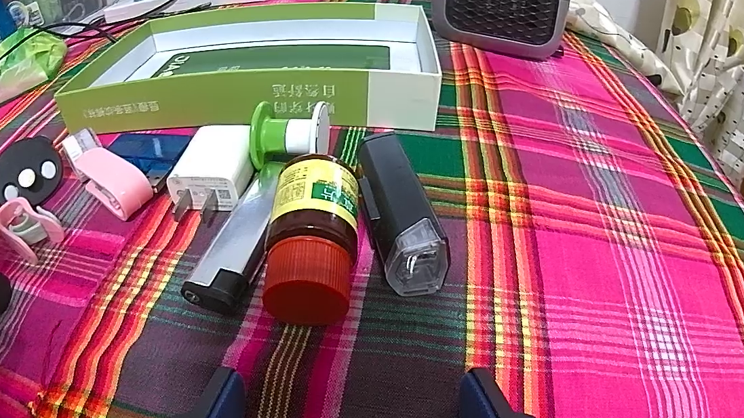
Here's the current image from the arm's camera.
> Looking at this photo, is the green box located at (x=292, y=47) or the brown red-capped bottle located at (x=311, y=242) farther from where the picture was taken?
the green box
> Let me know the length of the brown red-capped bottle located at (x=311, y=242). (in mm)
roughly 60 mm
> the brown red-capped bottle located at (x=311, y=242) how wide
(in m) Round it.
roughly 0.03 m
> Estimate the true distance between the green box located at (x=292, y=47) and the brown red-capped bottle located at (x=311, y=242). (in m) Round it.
roughly 0.25 m
